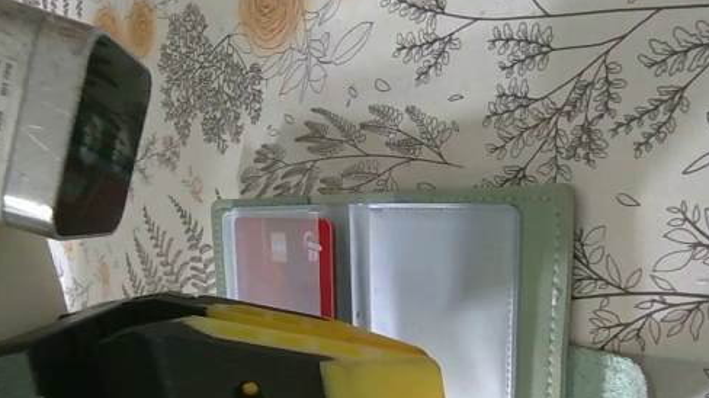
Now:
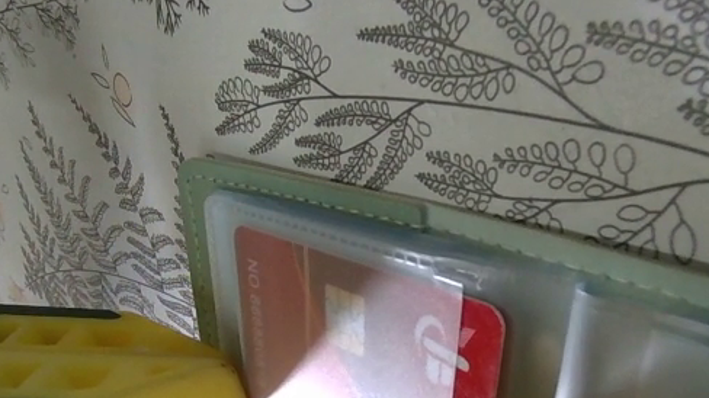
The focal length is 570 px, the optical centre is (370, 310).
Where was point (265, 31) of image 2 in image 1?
[261, 145]
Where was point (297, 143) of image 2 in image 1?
[274, 189]
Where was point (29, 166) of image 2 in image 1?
[136, 243]
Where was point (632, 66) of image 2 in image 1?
[372, 134]
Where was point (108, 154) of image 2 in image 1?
[185, 221]
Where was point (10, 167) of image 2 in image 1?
[123, 248]
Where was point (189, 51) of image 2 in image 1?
[230, 160]
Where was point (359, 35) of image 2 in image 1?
[295, 140]
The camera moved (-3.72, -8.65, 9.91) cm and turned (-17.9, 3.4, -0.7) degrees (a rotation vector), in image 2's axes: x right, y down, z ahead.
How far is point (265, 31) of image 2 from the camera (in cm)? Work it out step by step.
In image 1: (261, 145)
Lens distortion: small
Corrected for the turn = (261, 145) rotated by (17.9, -3.4, 0.7) degrees = (208, -82)
Shift in y = -82 - 31 = -113 px
Pixels from centre = -82 - 310 = -392 px
Depth = (focal length * move down - pixels from centre * move ahead) / shift = (570 * (-8.65) - (-392) * 9.91) / (-113) = (-4930.5 - (-3884.72)) / (-113) = -1045.78 / (-113) = 9.3 cm
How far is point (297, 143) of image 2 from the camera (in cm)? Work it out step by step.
In image 1: (274, 189)
Lens distortion: small
Corrected for the turn = (274, 189) rotated by (17.9, -3.4, 0.7) degrees = (227, -22)
Shift in y = -22 - 143 = -165 px
Pixels from centre = -22 - 310 = -332 px
Depth = (focal length * move down - pixels from centre * move ahead) / shift = (570 * (-8.65) - (-332) * 9.91) / (-165) = (-4930.5 - (-3290.12)) / (-165) = -1640.38 / (-165) = 9.9 cm
